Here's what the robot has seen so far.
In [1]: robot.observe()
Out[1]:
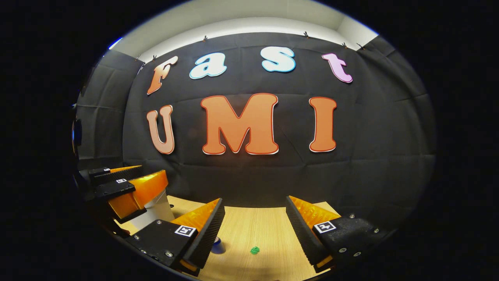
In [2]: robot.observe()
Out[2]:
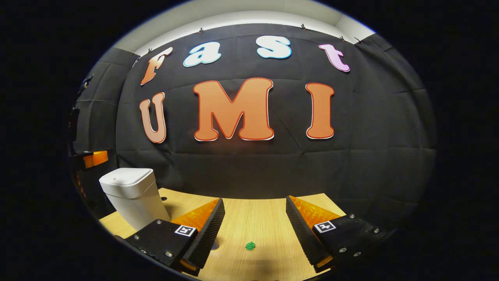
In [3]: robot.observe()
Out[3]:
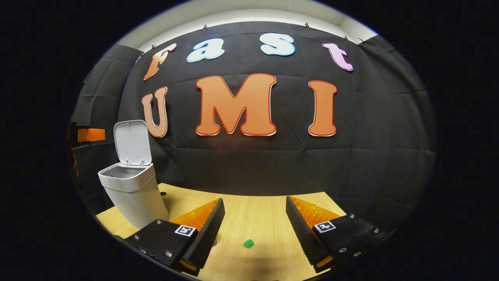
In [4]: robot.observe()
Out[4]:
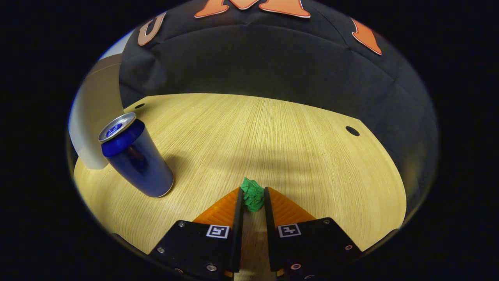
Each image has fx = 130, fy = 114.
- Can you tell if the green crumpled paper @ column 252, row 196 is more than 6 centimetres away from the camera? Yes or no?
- yes
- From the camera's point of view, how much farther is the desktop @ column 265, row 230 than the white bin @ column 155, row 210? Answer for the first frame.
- 15.0 centimetres
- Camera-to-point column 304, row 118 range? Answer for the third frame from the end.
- 52.3 centimetres
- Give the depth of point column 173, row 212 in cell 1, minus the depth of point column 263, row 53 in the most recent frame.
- 23.6 centimetres
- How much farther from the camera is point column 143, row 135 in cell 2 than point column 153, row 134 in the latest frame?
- 35.4 centimetres
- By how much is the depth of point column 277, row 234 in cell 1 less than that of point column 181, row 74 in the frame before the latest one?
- 13.1 centimetres
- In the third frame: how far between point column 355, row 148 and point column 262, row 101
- 59.1 centimetres
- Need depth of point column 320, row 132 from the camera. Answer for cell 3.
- 52.0 centimetres
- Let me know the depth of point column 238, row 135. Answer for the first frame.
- 57.4 centimetres
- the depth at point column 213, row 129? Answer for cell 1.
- 58.6 centimetres
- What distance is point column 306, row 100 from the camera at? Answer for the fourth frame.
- 38.0 centimetres
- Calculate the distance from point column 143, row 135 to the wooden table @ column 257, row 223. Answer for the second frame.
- 85.1 centimetres
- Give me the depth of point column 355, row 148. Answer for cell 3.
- 51.6 centimetres
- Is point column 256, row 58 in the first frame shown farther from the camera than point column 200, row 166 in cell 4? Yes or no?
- yes
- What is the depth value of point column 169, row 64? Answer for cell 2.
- 49.3 centimetres
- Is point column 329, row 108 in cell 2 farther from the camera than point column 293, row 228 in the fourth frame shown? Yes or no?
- yes
